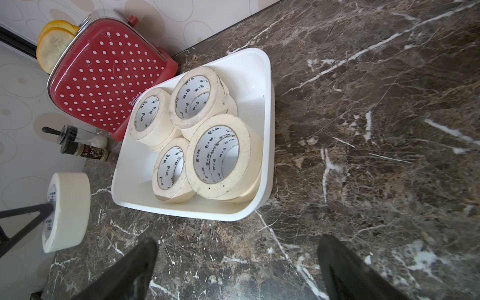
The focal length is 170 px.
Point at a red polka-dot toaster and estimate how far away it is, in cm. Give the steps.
Location: (110, 65)
Opposite edges: (73, 116), (140, 34)
Size in pixels = sqrt((140 - 73)^2 + (116 - 34)^2) = 106 px
Real size: about 24.5 cm
Distance from the camera = focal length * real size / size in pixels = 170 * 24.5 / 106 = 39.3 cm
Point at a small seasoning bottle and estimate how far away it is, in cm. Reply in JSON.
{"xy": [74, 148], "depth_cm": 49.0}
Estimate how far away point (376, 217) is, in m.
0.194
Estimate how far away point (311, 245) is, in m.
0.217
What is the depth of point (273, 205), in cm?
25.4
